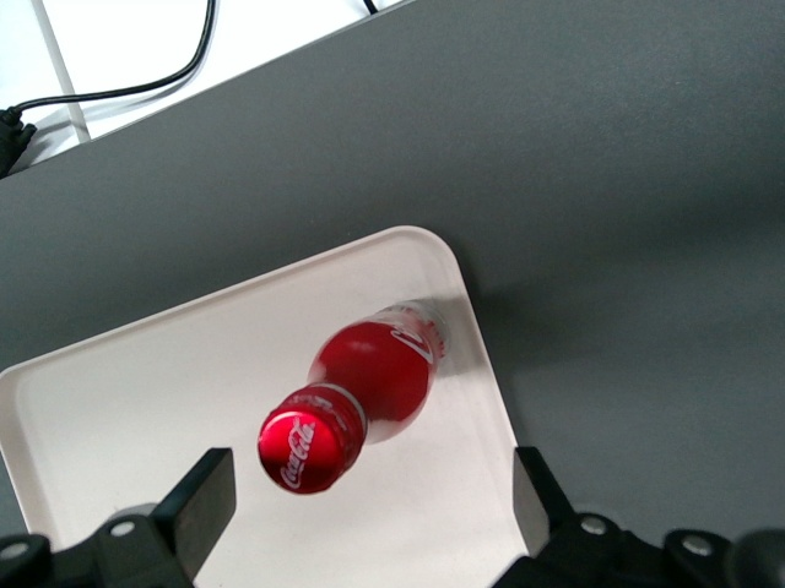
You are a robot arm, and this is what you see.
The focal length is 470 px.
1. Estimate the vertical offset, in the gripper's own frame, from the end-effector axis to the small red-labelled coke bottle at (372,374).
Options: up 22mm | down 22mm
up 22mm
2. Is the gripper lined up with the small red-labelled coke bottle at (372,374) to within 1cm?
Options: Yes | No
No
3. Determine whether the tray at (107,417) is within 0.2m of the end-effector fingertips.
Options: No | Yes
No
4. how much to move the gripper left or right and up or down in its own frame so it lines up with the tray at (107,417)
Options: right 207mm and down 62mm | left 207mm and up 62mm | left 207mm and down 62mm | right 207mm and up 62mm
left 207mm and down 62mm
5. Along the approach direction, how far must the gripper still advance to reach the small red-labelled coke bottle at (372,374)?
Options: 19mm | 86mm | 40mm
19mm
